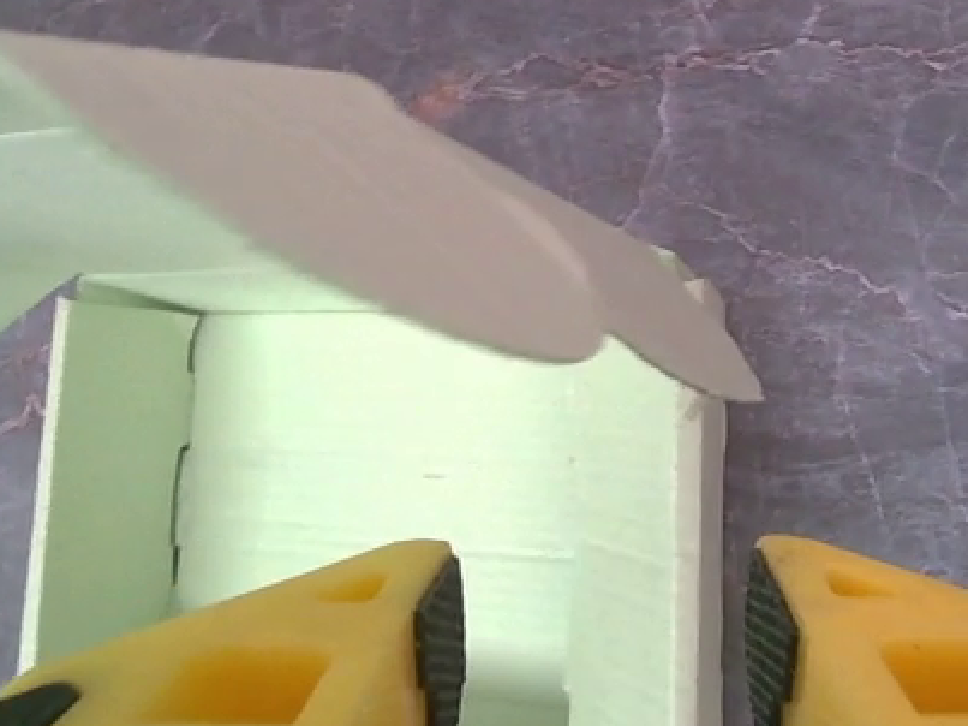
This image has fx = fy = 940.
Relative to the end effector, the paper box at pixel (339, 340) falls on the left.
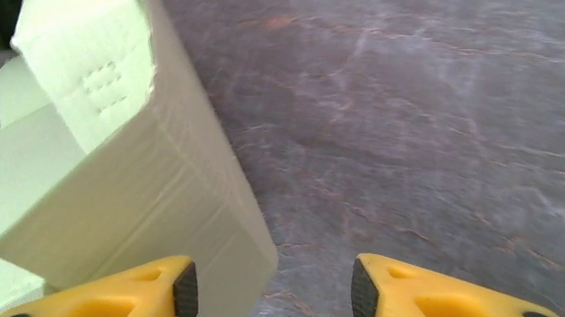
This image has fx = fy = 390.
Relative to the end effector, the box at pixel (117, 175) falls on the left.
